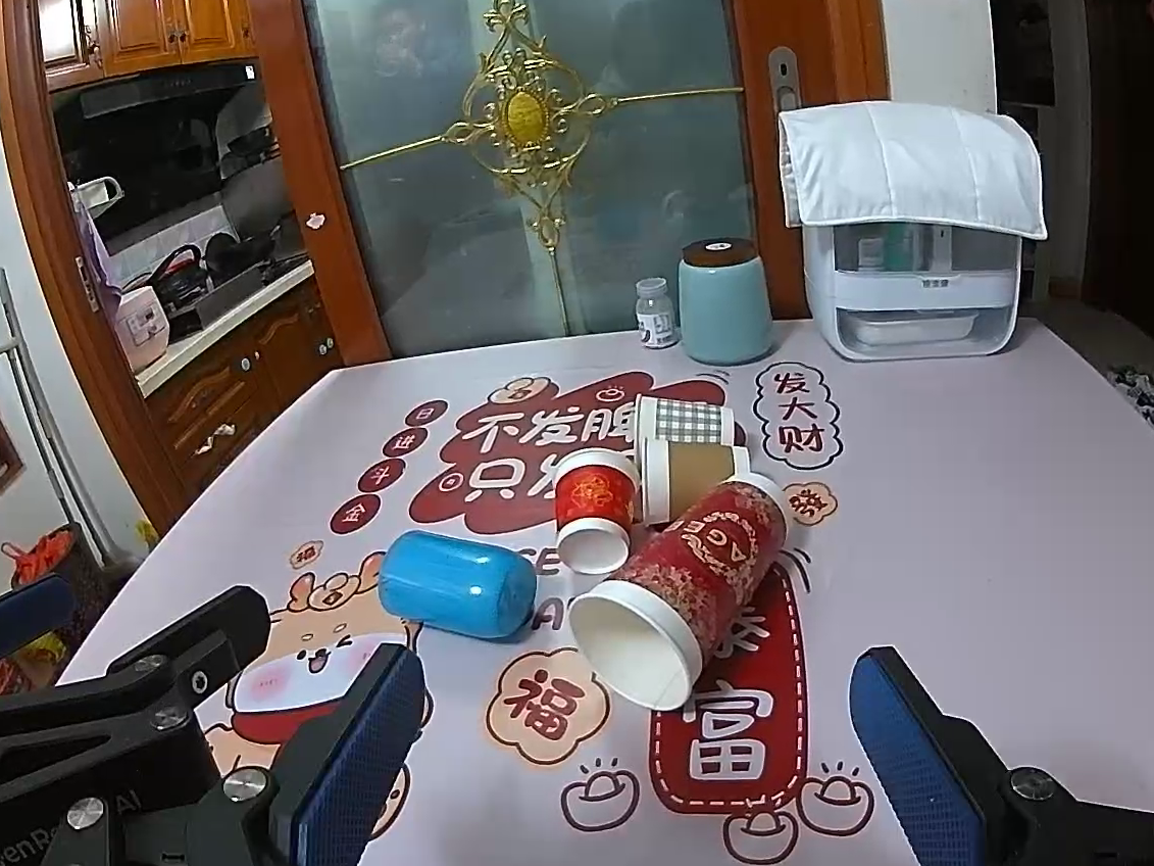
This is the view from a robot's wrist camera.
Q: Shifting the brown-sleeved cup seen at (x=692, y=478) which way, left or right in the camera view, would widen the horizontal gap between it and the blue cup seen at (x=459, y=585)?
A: right
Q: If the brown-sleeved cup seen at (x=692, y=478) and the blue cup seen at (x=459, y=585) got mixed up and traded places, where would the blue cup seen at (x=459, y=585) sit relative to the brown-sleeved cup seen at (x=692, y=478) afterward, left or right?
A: right
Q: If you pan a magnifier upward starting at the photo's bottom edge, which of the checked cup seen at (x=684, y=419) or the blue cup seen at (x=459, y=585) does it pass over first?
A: the blue cup
